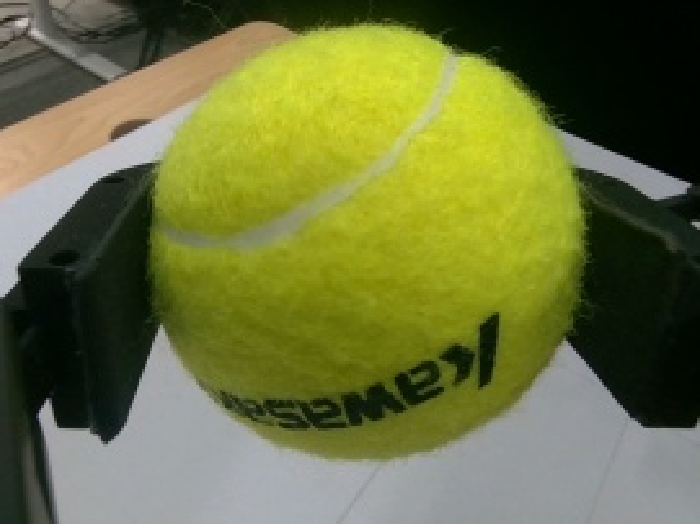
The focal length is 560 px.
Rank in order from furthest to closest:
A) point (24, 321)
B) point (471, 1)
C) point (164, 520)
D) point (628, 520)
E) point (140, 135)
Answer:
1. point (471, 1)
2. point (140, 135)
3. point (628, 520)
4. point (164, 520)
5. point (24, 321)

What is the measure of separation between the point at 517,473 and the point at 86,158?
13.86 inches

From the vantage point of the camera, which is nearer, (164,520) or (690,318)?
(690,318)

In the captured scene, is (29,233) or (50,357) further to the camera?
(29,233)

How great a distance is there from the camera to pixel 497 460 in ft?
0.95

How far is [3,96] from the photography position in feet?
5.17

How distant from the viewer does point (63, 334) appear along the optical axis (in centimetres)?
7.6

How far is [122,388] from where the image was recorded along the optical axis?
0.09 m

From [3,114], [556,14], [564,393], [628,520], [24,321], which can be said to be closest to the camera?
[24,321]

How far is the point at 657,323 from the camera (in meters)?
0.08

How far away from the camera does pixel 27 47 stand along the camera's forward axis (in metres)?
1.78

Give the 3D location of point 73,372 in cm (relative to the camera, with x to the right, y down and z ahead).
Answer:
(-4.0, 1.6, 7.9)

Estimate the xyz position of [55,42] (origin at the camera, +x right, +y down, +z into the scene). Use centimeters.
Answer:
(-96.3, -71.9, 175.6)

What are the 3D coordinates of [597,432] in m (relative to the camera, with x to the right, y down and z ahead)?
(0.132, 0.091, 0.309)

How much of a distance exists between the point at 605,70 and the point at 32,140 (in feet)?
2.65

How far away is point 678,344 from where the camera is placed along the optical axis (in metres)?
0.08

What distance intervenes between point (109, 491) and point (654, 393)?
0.24 metres

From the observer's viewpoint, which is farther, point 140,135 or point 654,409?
point 140,135

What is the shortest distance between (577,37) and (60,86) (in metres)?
1.47

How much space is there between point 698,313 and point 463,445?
228 mm

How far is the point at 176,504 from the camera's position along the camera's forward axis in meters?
0.25

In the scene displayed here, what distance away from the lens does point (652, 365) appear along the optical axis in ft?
0.28
